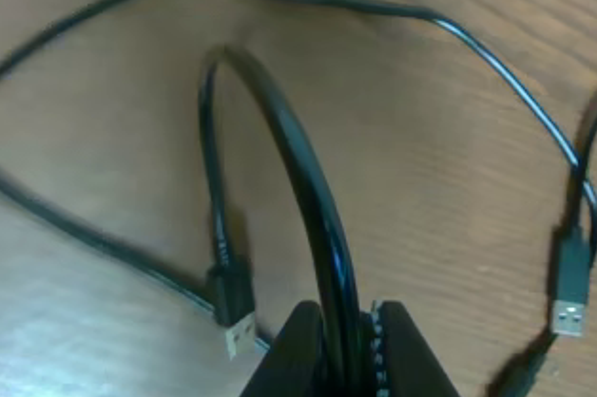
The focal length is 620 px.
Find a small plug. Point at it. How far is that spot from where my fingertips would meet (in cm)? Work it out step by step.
Where the fingertips would meet: at (344, 336), depth ≈ 9.5 cm
Small plug: at (229, 278), depth ≈ 22.5 cm
Forward = object depth - fingertip depth = 22.5 - 9.5 = 13.0 cm
Right of the fingertips ≈ -4.3 cm
Down from the fingertips ≈ 2.4 cm
Distance = √(forward² + right² + down²) = √(13.0² + (-4.3)² + 2.4²) = 13.9 cm
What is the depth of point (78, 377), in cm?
21.0
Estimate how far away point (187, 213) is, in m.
0.229
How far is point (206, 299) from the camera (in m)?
0.226
